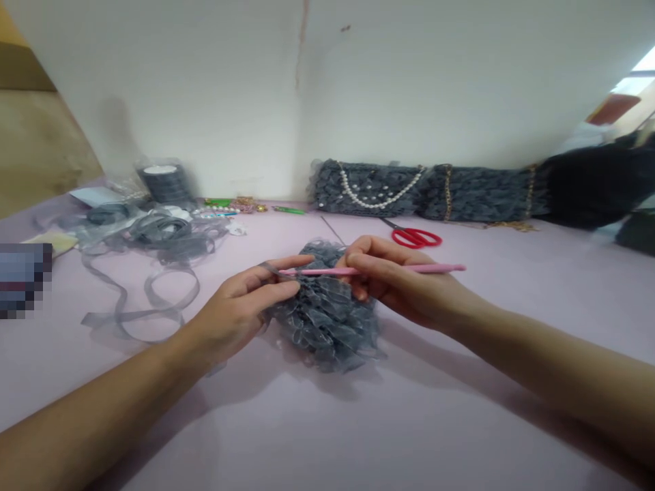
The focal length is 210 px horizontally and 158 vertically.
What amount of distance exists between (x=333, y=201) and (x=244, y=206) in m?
0.21

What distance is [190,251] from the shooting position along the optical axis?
1.060 feet

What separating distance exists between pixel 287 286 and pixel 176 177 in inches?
17.01

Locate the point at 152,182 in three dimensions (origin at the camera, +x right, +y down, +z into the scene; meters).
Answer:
(-0.362, -0.181, 0.368)

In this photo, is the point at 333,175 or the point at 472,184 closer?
the point at 333,175

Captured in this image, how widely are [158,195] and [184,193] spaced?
0.06 m

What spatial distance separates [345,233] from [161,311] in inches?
14.84

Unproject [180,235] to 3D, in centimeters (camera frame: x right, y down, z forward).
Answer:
(-26.4, -2.7, 33.2)

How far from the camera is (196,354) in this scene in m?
0.13

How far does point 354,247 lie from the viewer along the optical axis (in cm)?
21.7

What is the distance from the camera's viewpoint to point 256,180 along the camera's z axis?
487 millimetres

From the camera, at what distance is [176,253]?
311 millimetres

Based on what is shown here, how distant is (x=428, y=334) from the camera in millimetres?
291

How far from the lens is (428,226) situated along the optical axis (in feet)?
1.79

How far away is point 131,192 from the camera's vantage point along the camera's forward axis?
0.42 meters

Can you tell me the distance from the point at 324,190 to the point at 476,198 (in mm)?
308

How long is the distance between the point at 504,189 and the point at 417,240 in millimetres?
244

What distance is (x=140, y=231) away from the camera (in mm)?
308

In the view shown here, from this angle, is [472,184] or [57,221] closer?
[57,221]

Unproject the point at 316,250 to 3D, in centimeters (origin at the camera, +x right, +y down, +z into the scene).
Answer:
(-1.7, 1.0, 31.0)
